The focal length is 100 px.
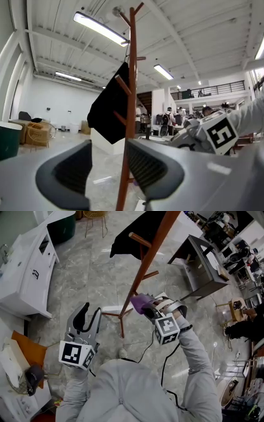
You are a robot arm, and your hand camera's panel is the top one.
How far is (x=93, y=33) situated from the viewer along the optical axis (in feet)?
5.552

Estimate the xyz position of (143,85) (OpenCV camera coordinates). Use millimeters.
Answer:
(607, -1038, 5097)

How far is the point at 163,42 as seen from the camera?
2029 millimetres

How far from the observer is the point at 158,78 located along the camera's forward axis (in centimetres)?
424.1

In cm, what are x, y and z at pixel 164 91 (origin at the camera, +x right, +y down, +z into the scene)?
(159.4, -68.1, 463.7)

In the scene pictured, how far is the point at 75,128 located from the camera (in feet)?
13.271

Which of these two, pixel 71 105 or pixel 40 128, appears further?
pixel 71 105

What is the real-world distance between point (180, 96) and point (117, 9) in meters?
4.962

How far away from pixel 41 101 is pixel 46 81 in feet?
3.104

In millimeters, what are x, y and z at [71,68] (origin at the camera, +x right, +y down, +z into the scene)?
(-2226, -1363, 2925)

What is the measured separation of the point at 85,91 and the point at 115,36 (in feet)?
11.957

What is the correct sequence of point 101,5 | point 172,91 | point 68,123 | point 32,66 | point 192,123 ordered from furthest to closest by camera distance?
point 172,91, point 68,123, point 32,66, point 101,5, point 192,123

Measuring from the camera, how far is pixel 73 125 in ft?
13.157

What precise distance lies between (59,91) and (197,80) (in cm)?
609.7

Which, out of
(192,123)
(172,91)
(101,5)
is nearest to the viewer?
(192,123)

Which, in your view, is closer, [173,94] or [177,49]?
[177,49]

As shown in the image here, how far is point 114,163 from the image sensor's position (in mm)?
2013

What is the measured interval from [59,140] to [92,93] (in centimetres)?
279.8

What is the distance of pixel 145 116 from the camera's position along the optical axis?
18.405 feet

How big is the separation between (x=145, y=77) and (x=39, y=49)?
13.570 ft

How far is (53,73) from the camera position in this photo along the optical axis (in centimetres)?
325.2

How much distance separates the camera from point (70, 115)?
4.033m

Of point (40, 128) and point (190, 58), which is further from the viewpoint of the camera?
point (190, 58)
